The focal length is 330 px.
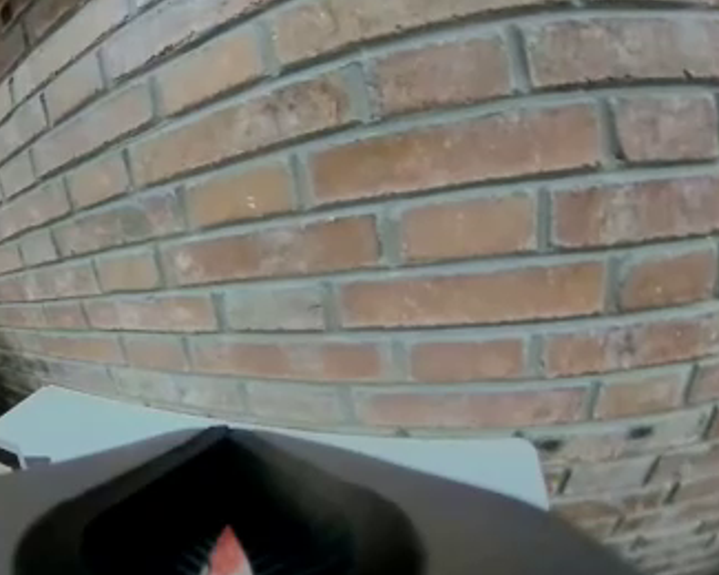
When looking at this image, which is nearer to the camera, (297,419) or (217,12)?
(217,12)

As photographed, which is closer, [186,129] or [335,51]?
[335,51]

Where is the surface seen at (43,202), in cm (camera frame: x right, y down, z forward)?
(-41.0, -11.5, 30.4)

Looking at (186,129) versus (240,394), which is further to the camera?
(240,394)

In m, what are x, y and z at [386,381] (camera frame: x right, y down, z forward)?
(0.028, 0.091, 0.332)

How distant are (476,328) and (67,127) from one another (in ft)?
1.576

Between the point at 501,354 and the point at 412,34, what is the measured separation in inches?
10.44

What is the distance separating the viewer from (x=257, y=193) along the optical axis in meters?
0.275

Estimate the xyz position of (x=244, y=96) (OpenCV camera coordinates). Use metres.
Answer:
(-0.087, -0.160, 0.242)

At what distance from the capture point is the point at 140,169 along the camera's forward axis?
0.276 metres

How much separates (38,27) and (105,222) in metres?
0.270

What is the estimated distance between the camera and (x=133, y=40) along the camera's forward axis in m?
0.222

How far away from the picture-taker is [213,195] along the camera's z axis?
28.0 cm

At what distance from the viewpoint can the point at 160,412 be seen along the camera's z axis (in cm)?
40.7

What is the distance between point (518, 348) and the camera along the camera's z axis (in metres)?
0.299

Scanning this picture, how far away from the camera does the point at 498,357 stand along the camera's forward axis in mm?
305

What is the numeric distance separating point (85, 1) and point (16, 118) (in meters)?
0.200

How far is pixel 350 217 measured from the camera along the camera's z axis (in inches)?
10.79

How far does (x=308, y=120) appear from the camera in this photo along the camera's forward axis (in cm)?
24.7

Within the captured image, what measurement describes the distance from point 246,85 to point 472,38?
17.7cm

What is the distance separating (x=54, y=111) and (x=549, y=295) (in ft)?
1.796
